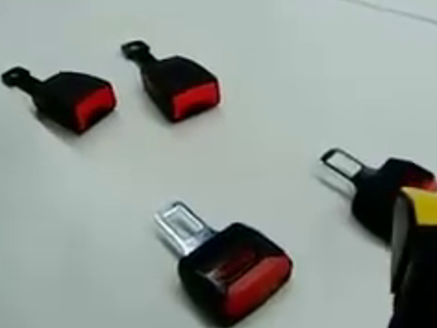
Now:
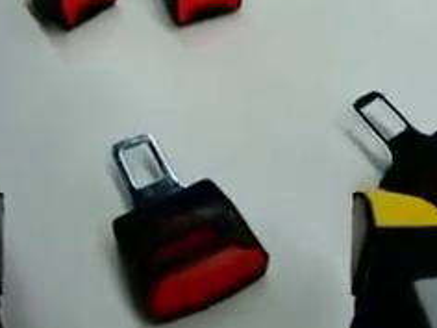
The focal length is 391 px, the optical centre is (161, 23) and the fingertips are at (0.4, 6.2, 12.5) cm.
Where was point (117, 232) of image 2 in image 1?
[181, 272]
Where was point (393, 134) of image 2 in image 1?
[353, 173]
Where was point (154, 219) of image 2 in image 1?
[207, 254]
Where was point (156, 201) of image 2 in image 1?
[203, 243]
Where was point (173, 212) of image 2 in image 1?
[219, 246]
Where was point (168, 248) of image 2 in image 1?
[223, 270]
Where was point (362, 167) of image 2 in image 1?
[336, 201]
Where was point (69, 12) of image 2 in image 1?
[81, 119]
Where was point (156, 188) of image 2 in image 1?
[197, 236]
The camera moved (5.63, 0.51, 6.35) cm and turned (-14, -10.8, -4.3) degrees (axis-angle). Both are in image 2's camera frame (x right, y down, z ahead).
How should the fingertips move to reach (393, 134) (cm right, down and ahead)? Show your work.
Same point in image 1: (353, 173)
Lens distortion: too large to triangulate
Estimated depth ≈ 16.0 cm
Right of the camera ≈ 11.3 cm
Down from the camera ≈ 5.4 cm
From the fingertips = (right, down, depth) − fingertips = (11.3, 5.4, 16.0) − (0.4, 6.2, 12.5) = (10.9, -0.8, 3.5) cm
Between the fingers? no
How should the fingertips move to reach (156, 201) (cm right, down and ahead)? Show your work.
Same point in image 1: (203, 243)
Lens distortion: noticeable, but triangulation still works here
With the camera's turn undone = (203, 243) rotated by (14, 10.8, 4.3) degrees = (260, 140)
Parallax in x = 260 − 156 = 104 px
Pixels from centre = 260 − 161 = 99 px
Depth = (focal length × move right − pixels from centre × move ahead) / parallax = (391 × 5.63 − 99 × 6.35) / 104 = (2201.33 − 628.65) / 104 = 1572.68 / 104 = 15.1 cm
Right of the camera ≈ -0.2 cm
Down from the camera ≈ 7.4 cm
From the fingertips = (right, down, depth) − fingertips = (-0.2, 7.4, 15.1) − (0.4, 6.2, 12.5) = (-0.6, 1.2, 2.6) cm
Between the fingers? no
